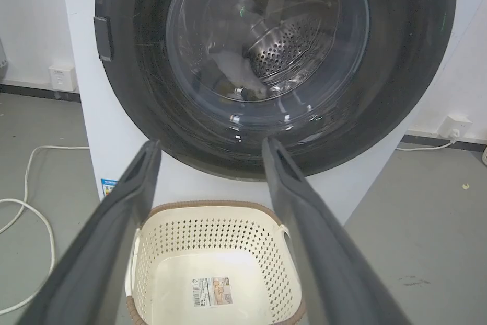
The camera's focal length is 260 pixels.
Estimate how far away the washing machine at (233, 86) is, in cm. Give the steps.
True span ≈ 56.0 cm
Edge pixels: (79, 86), (431, 86)
Span in pixels = 431 − 79 = 352 px
Distance = focal length × true span ÷ span in pixels = 260 × 56.0 ÷ 352 = 41.4 cm
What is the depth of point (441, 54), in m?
0.33
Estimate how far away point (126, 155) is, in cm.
53.3
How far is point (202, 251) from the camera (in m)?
0.60
